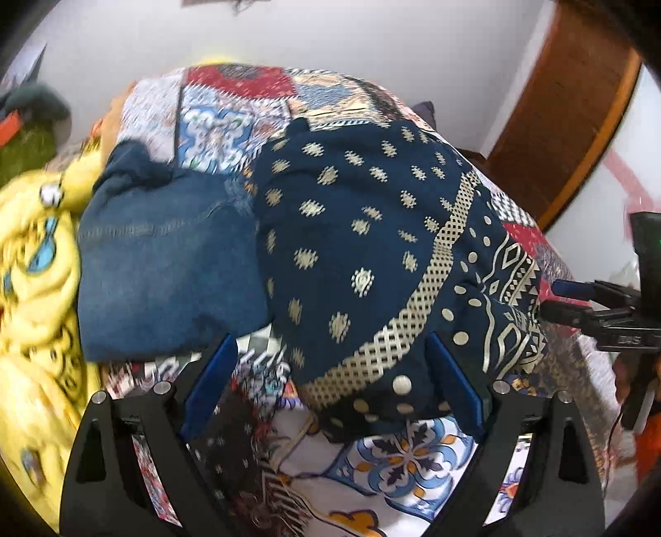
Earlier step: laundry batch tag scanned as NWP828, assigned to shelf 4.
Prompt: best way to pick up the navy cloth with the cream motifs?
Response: Pinch a raised fold of the fabric and lift slowly so it doesn't drag the neighbouring items along.

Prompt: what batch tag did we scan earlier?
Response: NWP828

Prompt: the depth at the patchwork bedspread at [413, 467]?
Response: 10.9 centimetres.

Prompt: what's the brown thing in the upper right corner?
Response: a wooden door

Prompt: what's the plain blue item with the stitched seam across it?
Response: It's a folded piece of denim clothing.

